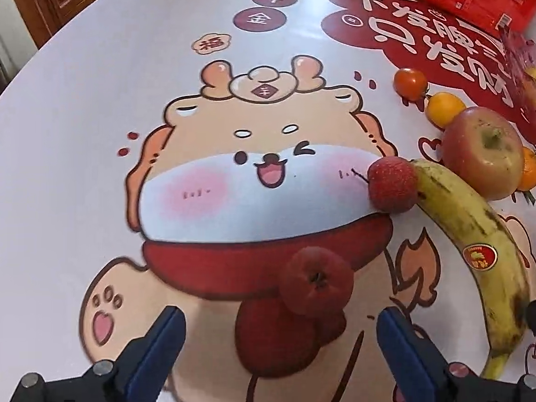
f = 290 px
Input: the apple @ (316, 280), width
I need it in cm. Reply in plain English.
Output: The width of the apple @ (316, 280) is 3.4 centimeters.
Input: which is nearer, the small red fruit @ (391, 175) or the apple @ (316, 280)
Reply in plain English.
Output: The small red fruit @ (391, 175) and the apple @ (316, 280) differ in depth, and the closer of them is the apple.
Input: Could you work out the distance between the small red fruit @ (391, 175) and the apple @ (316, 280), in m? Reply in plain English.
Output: From the small red fruit @ (391, 175) to the apple @ (316, 280) it is 0.071 meters.
